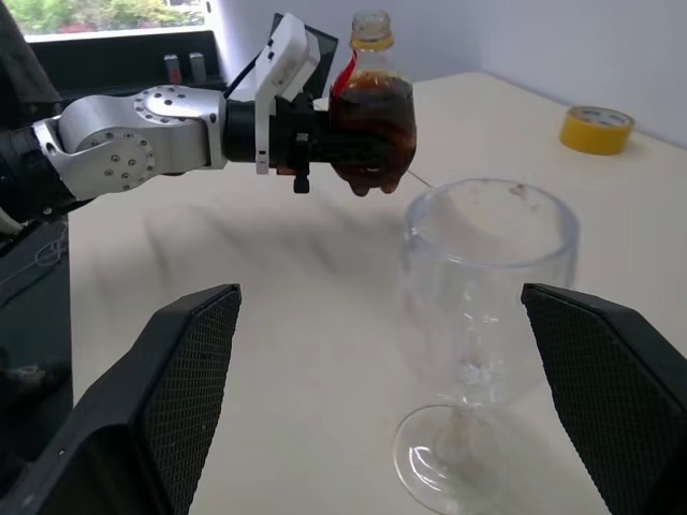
(1) How far back from the lens is the point at <194, 353> in millimetres? Tell me briefly.
Solution: It's 75 millimeters away.
(2) Please estimate how far the point at <361, 90> lies from the point at <256, 279>. [millimetres] Tell me briefly.
Solution: That's roughly 180 millimeters.
(3) depth of the point at <283, 116>
[millimetres] Tell me briefly.
Solution: Its depth is about 315 millimeters.
(4) distance camera the point at <603, 420>
[millimetres] Tell me briefly.
Solution: 74 millimeters, roughly.
(5) is the point at <256, 279> more distant from the lens than the point at <368, 107>
Answer yes or no.
Solution: yes
(6) how far apart the point at <92, 287> and the point at <603, 420>
[millimetres] Tell me briefly.
Solution: 392 millimeters
(7) Say the depth of the point at <361, 90>. [millimetres] Tell me briefly.
Solution: 310 millimeters.
